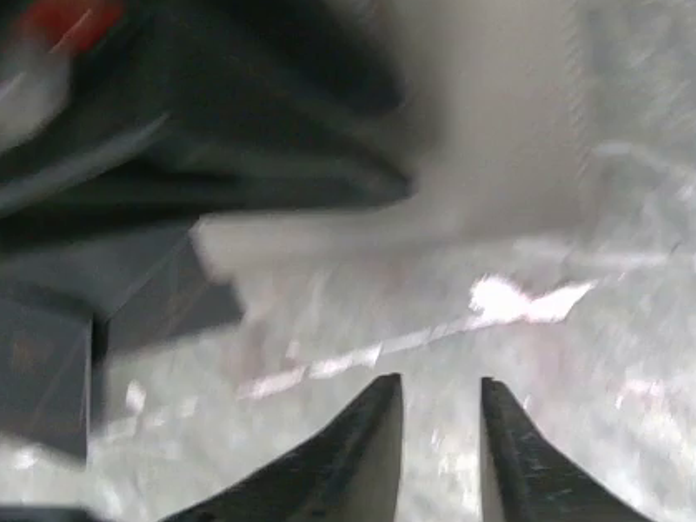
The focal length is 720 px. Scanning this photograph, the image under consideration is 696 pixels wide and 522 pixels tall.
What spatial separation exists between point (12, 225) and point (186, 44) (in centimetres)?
5.6

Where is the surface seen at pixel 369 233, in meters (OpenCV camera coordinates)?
(0.006, -0.007, 0.194)

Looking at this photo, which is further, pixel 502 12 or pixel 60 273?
pixel 60 273

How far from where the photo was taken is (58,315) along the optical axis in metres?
0.23

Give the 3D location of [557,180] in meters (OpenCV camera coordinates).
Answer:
(0.053, -0.020, 0.177)

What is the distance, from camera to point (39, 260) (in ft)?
0.78

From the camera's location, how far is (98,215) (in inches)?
5.84

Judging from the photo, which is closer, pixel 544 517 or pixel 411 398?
pixel 544 517

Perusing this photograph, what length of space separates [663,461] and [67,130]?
6.69 inches

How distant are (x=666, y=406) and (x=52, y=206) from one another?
15.6cm

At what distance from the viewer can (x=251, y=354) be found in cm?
22.8

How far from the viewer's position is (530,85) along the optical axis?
16.9 centimetres

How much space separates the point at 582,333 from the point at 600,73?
68mm

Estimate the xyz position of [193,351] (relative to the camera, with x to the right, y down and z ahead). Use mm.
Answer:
(-47, 29, 235)

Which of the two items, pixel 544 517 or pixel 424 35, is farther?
pixel 424 35

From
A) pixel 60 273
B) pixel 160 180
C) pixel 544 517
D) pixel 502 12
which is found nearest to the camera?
pixel 544 517

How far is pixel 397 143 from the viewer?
174mm

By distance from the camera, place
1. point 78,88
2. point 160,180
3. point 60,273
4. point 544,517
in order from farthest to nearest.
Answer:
1. point 60,273
2. point 160,180
3. point 78,88
4. point 544,517

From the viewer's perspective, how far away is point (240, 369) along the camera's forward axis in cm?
23.1

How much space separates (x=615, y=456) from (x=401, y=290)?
78 mm

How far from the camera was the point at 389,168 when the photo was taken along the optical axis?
0.16 m

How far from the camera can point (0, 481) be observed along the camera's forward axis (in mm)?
279
